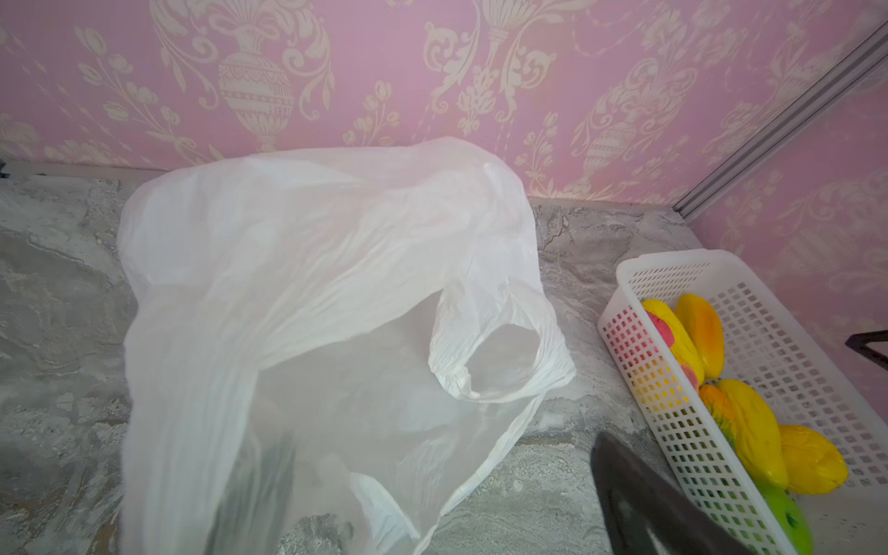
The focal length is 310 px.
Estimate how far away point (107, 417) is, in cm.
27.3
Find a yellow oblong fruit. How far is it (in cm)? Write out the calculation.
Location: (760, 447)
Edge pixels: (736, 439), (778, 426)
Size in pixels = √((778 − 736)² + (439 − 426)²) = 44 px
Physical size ≈ 5.0 cm
Depth = focal length × physical size / size in pixels = 310 × 5.0 / 44 = 35.2 cm
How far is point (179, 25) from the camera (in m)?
0.321
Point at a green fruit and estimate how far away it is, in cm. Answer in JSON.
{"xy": [784, 507], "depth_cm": 32.0}
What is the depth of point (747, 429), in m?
0.381
